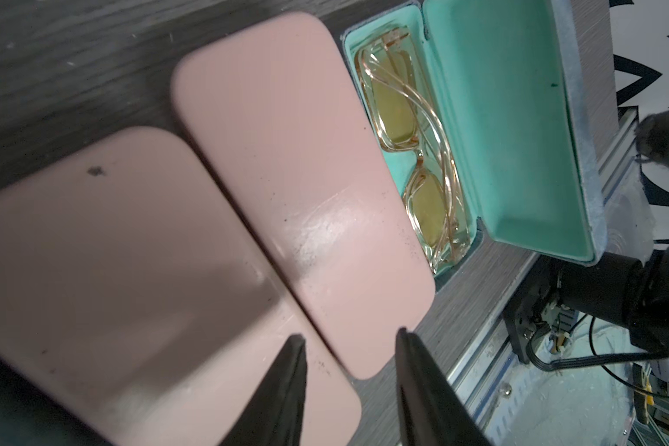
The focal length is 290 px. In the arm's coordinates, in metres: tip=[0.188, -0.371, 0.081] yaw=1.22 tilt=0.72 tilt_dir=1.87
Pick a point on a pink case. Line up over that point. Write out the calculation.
Pink case: at (104, 271)
Spot straight below the gripper: (303, 312)
Gap right in the picture ≈ -0.063 m
Gap up in the picture ≈ 0.029 m
Picture right, in the arm's axes = (cos(yaw), sin(yaw)) = (cos(1.22), sin(1.22)) = (0.344, 0.939)
Picture up, in the arm's axes = (-sin(yaw), cos(yaw)) = (-0.939, 0.344)
Move = gap right · picture right + gap up · picture up = -0.063 · (0.344, 0.939) + 0.029 · (-0.939, 0.344) = (-0.049, -0.049) m
Target = tip + move = (0.188, -0.371) + (-0.049, -0.049) = (0.139, -0.420) m
Distance to move = √((-0.049)² + (-0.049)²) = 0.069 m
Lined up before the move (within 0.02 m)? 0.069 ≥ 0.02, so no
